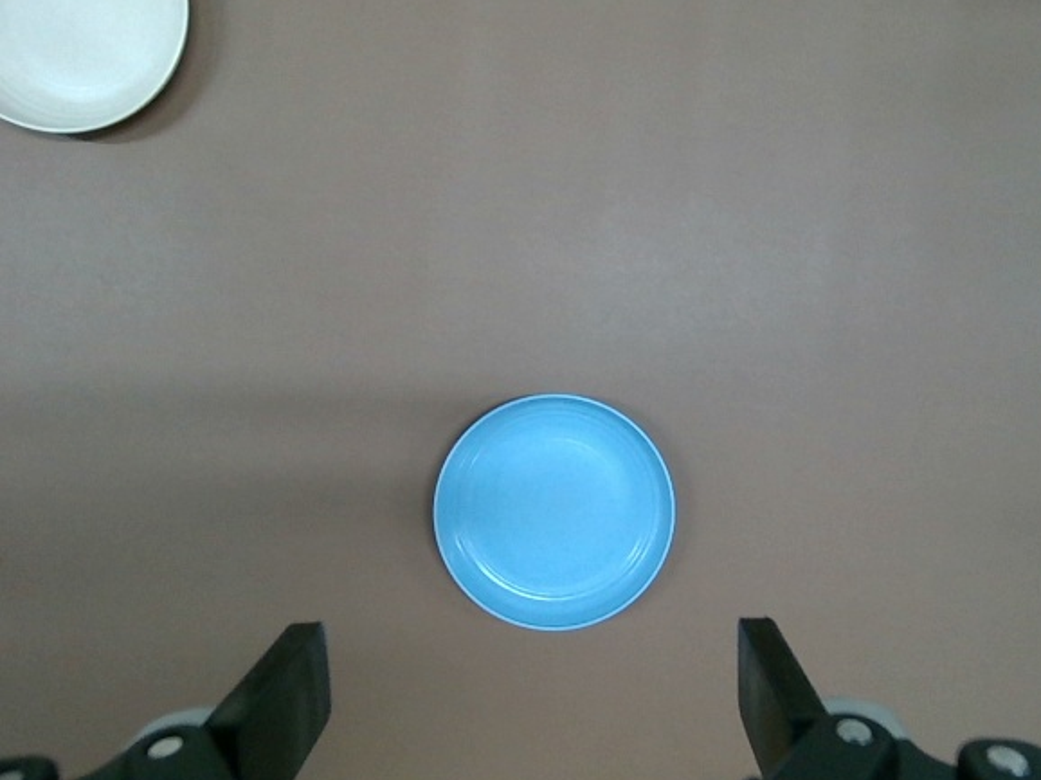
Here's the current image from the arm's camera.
true width of the blue plate near <553, 508>	19.6 cm.
the blue plate near <553, 508> z-depth	58.6 cm.
